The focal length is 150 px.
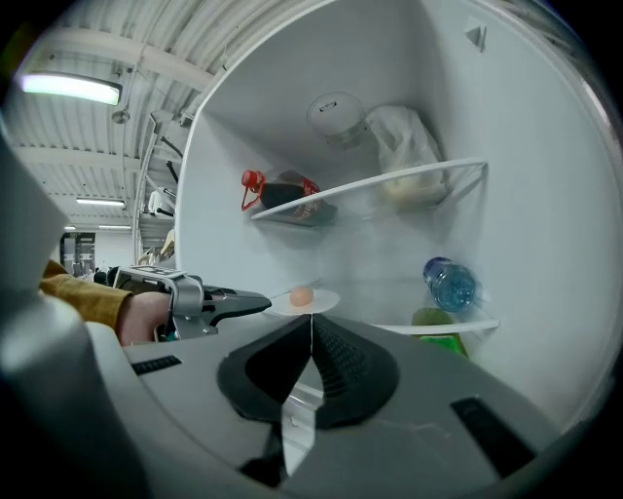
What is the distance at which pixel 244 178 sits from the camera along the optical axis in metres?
0.232

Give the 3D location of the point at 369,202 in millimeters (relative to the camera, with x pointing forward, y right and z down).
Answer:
(437, 181, -139)

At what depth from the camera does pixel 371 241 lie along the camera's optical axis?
1.454 ft

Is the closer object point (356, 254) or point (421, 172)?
point (421, 172)

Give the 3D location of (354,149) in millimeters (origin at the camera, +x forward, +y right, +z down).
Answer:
(368, 122, -275)

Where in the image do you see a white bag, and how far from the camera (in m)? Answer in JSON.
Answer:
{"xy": [408, 146], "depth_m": 0.221}

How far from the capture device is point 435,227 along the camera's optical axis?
342 mm

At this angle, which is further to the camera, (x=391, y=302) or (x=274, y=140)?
(x=391, y=302)

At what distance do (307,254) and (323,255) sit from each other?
7.7cm

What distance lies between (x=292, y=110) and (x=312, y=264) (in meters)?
0.434

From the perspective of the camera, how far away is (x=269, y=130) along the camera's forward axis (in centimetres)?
28.8

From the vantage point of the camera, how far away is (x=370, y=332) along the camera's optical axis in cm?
7.6

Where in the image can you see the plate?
(325,302)

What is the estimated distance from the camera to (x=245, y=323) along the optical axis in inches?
10.41

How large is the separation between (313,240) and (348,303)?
24.9 centimetres

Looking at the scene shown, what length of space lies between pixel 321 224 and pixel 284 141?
0.275 m

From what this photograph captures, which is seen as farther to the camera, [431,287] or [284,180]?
[284,180]

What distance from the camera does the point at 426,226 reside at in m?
0.356

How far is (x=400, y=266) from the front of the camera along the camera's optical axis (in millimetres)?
396
